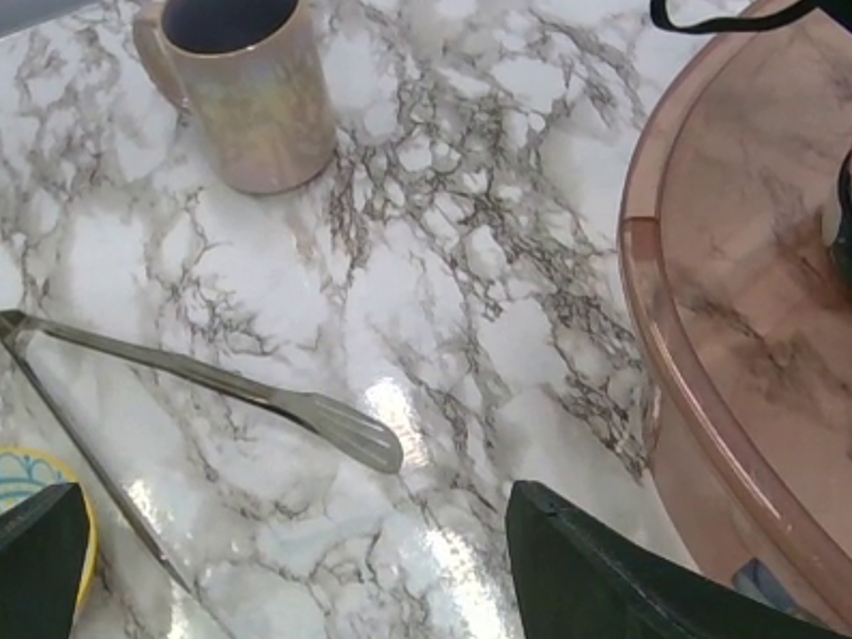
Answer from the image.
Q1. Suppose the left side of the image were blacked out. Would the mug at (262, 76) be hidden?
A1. Yes

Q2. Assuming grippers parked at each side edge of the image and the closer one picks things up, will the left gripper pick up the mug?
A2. Yes

